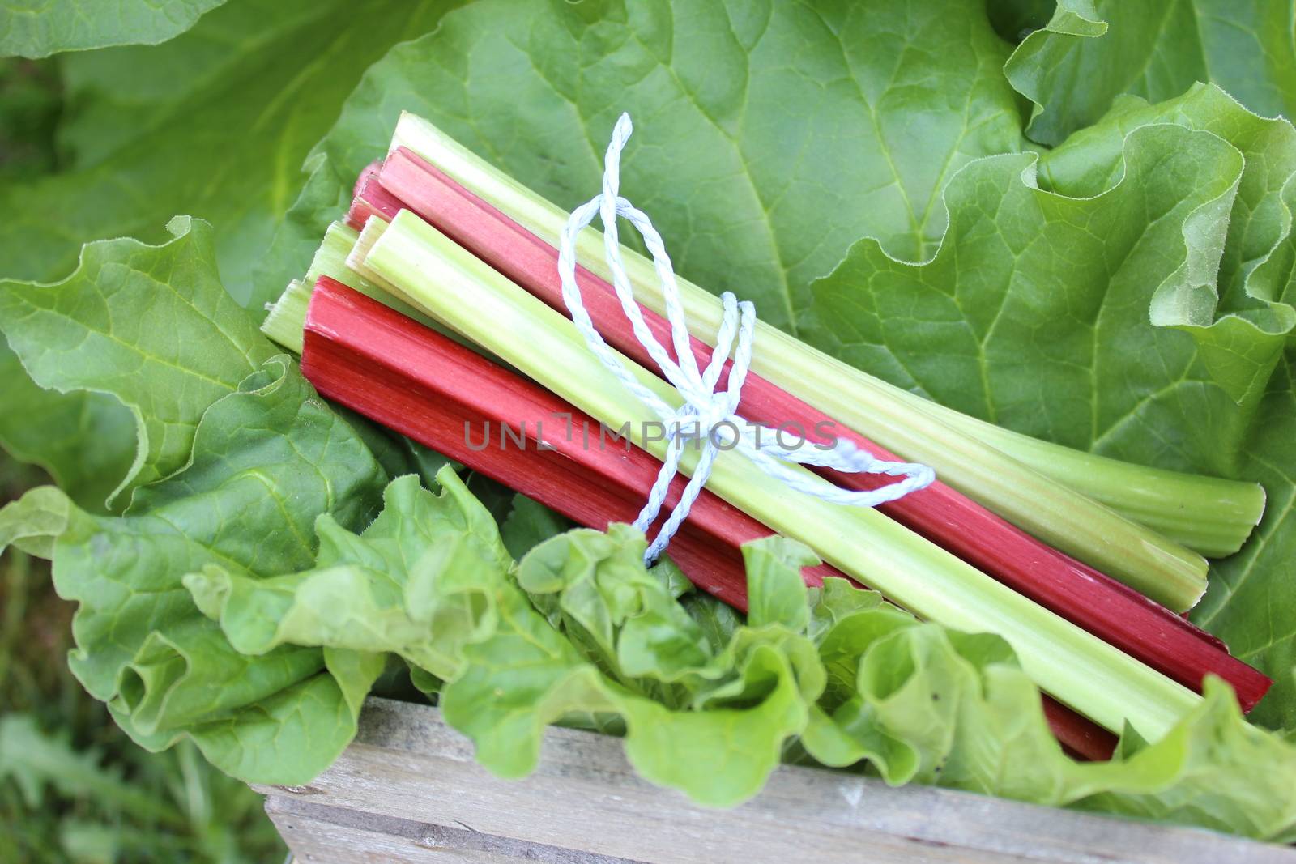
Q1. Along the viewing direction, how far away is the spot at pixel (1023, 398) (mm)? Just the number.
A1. 472

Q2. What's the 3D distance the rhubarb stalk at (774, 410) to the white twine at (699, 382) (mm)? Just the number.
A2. 29

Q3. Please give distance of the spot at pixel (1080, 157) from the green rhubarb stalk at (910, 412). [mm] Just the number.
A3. 86

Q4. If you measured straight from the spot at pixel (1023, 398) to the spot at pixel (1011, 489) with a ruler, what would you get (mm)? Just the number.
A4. 37

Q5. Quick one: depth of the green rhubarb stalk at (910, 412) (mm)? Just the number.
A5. 449

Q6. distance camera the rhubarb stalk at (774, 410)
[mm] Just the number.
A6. 441

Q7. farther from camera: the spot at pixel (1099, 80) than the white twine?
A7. yes

